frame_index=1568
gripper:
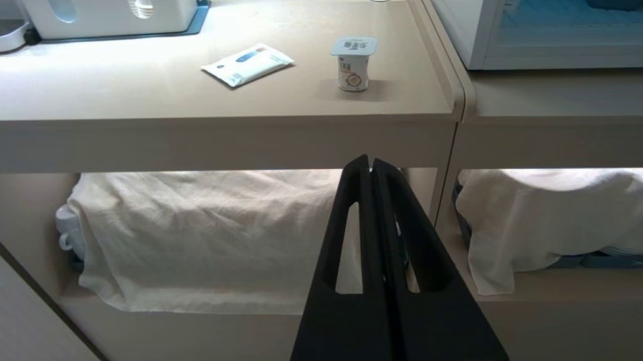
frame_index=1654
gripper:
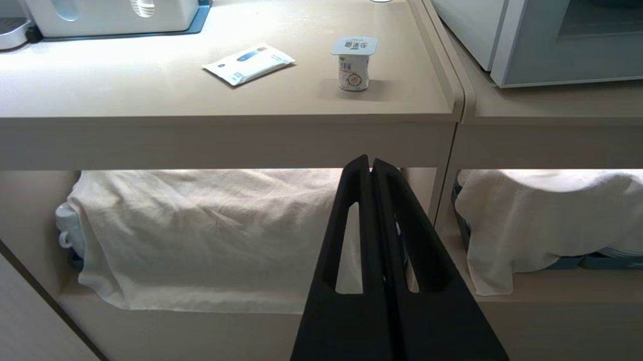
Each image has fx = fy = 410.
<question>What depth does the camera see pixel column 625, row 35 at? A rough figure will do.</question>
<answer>Approx. 0.55 m.</answer>
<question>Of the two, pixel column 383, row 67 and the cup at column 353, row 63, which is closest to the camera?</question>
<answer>The cup at column 353, row 63.</answer>
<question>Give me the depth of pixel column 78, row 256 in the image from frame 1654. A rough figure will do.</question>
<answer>Approx. 0.95 m.</answer>
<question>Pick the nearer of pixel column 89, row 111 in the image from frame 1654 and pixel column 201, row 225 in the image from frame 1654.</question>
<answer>Pixel column 89, row 111 in the image from frame 1654.</answer>
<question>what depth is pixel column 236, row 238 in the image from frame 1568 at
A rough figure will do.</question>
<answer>Approx. 0.88 m.</answer>
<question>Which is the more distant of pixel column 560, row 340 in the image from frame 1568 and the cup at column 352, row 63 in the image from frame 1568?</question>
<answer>Pixel column 560, row 340 in the image from frame 1568.</answer>
